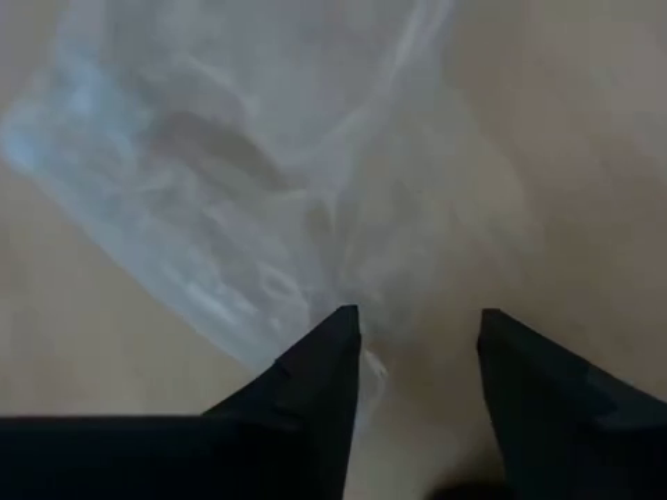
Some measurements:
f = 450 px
the spot at column 42, row 29 depth: 16.6 cm.
est. distance the spot at column 552, row 446 to the spot at column 313, row 111: 10.1 cm.
distant one of the spot at column 313, row 111, the spot at column 242, row 411: The spot at column 313, row 111.
depth to the spot at column 552, row 446: 6.5 cm.
the spot at column 409, row 40 ↔ the spot at column 242, row 411 distance: 10.2 cm.
the spot at column 409, row 40 depth: 11.9 cm.
nearest to cam (the spot at column 605, row 325|the spot at column 209, row 217): The spot at column 605, row 325.
Euclidean distance the spot at column 209, row 217 to the spot at column 605, row 325: 11.2 cm.
